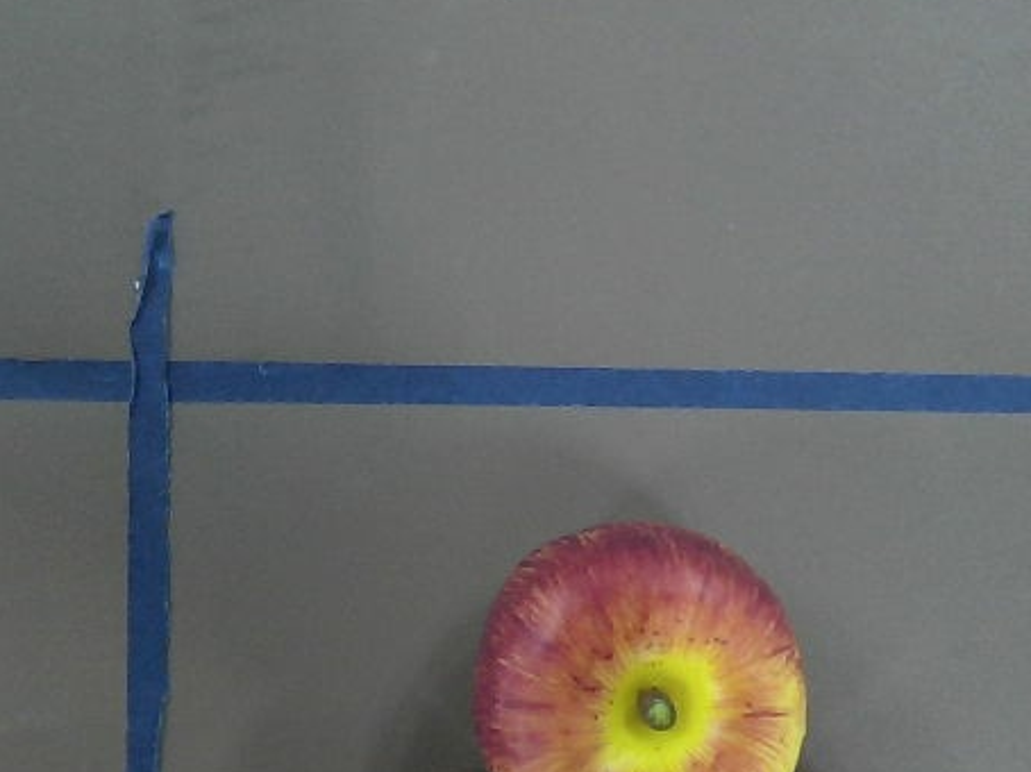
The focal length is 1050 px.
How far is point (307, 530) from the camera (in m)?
0.25
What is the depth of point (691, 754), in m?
0.20
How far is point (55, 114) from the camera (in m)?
0.24
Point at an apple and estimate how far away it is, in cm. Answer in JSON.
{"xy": [641, 684], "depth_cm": 19.9}
